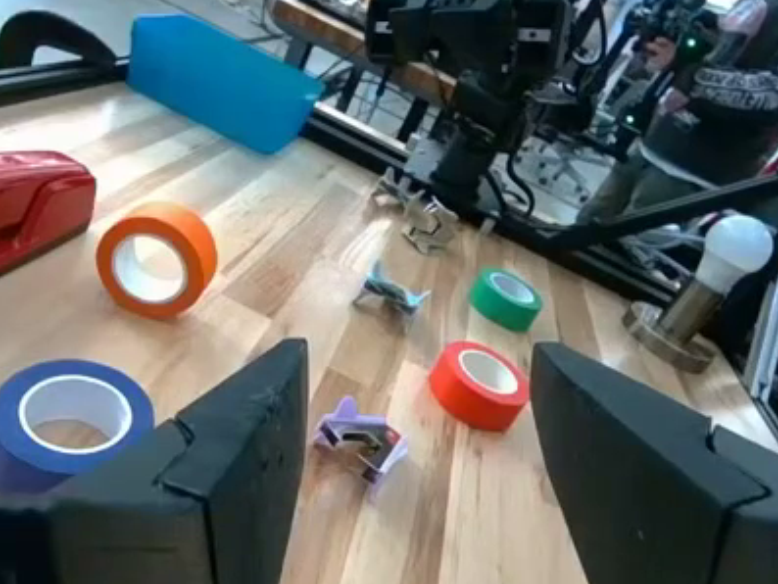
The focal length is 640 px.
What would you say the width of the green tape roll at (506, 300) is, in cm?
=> About 5.9 cm
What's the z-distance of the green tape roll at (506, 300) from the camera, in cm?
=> About 54.3 cm
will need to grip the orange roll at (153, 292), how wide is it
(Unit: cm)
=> About 6.8 cm
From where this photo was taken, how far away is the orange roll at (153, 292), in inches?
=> About 14.4 in
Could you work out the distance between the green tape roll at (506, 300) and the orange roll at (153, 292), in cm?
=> About 30.1 cm
